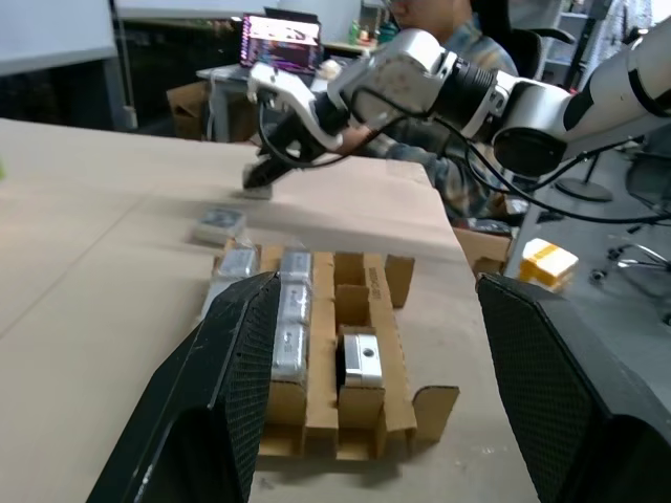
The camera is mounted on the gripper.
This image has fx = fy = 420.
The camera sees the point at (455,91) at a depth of 15 in.
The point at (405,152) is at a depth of 33 in.
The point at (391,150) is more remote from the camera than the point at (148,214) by 14 in.
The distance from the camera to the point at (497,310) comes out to 4 in.
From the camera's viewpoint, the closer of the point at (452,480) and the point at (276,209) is the point at (452,480).
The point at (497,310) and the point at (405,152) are 31 in apart.
